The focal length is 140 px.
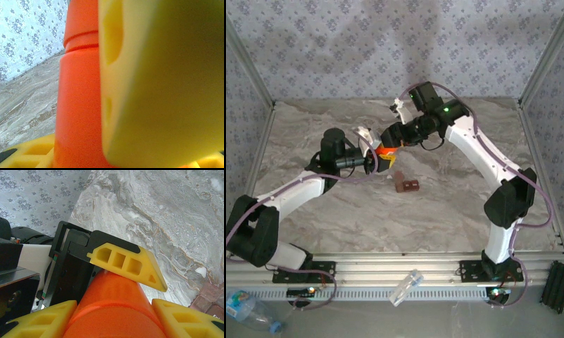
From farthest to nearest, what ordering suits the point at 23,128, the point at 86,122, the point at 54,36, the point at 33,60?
the point at 54,36 > the point at 33,60 > the point at 23,128 > the point at 86,122

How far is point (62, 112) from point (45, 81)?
506 millimetres

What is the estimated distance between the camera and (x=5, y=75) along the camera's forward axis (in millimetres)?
476

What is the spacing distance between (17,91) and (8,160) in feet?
1.573

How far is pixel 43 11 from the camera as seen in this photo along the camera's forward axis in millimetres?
558

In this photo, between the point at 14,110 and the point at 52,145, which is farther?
the point at 14,110

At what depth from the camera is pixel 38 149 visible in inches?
2.64

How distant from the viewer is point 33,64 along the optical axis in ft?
1.889

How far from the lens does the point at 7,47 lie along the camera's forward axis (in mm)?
462

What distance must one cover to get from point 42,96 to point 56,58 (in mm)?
260

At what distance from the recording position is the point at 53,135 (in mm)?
75

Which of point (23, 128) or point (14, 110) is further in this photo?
point (14, 110)

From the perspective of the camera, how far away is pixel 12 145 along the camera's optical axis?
30.8cm

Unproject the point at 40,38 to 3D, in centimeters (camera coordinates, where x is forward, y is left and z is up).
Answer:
(57.8, 31.1, 19.3)

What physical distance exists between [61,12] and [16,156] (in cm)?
74.0

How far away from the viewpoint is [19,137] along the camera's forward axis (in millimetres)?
323

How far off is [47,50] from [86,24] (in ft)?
2.195

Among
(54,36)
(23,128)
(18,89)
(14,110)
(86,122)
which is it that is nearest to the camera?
(86,122)

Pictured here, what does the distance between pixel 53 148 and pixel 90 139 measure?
27 mm

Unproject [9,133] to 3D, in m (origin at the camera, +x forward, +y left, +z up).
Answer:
(0.329, 0.254, -0.120)

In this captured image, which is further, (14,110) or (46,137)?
(14,110)

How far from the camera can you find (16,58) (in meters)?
0.499

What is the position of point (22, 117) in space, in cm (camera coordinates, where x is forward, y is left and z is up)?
(36.9, 24.8, -9.0)
